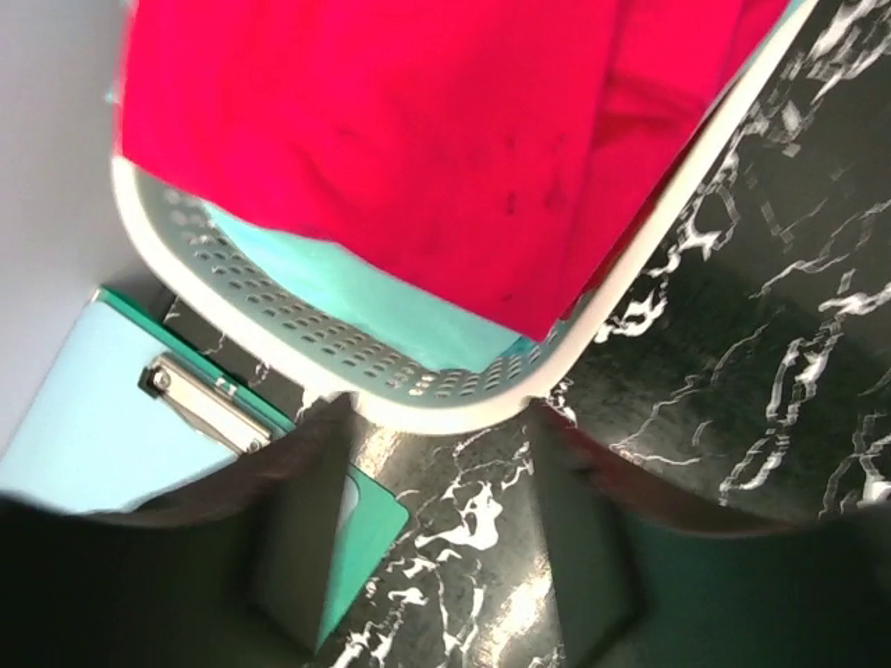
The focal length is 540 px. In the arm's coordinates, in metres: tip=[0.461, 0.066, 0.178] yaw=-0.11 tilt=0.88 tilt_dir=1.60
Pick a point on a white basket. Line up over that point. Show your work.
White basket: pixel (323, 354)
Where the gripper would land: (475, 384)
Offset right in the image ~ -0.071 m
Offset up in the image ~ 0.011 m
Image right, in the arm's axes = (cos(yaw), sin(yaw)) = (cos(-0.11), sin(-0.11)) = (0.994, -0.110)
Image up, in the arm's axes = (-sin(yaw), cos(yaw)) = (0.110, 0.994)
Move = offset right * image right + offset up * image up = -0.071 * (0.994, -0.110) + 0.011 * (0.110, 0.994) = (-0.069, 0.019) m
Target = tip + move = (0.461, 0.066) + (-0.069, 0.019) = (0.392, 0.085) m
Length of the move = sqrt((-0.069)**2 + 0.019**2) = 0.072 m
Already lined up (within 0.02 m)? 0.072 >= 0.02, so no
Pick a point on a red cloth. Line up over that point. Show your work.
Red cloth: pixel (478, 145)
Where the gripper would land: (475, 384)
Offset right in the image ~ 0.007 m
Offset up in the image ~ 0.080 m
Image right, in the arm's axes = (cos(yaw), sin(yaw)) = (cos(-0.11), sin(-0.11)) = (0.994, -0.110)
Image up, in the arm's axes = (-sin(yaw), cos(yaw)) = (0.110, 0.994)
Move = offset right * image right + offset up * image up = 0.007 * (0.994, -0.110) + 0.080 * (0.110, 0.994) = (0.016, 0.079) m
Target = tip + move = (0.461, 0.066) + (0.016, 0.079) = (0.477, 0.145) m
Length of the move = sqrt(0.016**2 + 0.079**2) = 0.081 m
Already lined up (within 0.02 m)? 0.081 >= 0.02, so no
